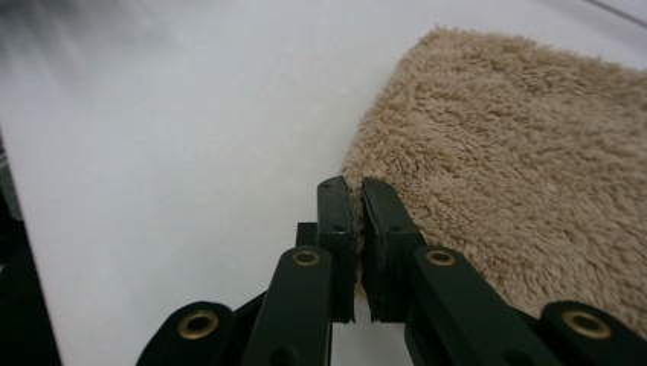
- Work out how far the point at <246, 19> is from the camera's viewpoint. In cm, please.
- The depth is 20.7 cm.
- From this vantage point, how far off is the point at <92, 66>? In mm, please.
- I'd estimate 208 mm.
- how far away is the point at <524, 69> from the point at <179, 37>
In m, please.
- It's about 0.193 m.
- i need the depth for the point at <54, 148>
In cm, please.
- Its depth is about 18.1 cm.
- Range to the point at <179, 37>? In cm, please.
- 20.9 cm from the camera.
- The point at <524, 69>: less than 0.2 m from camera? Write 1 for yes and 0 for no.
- 1
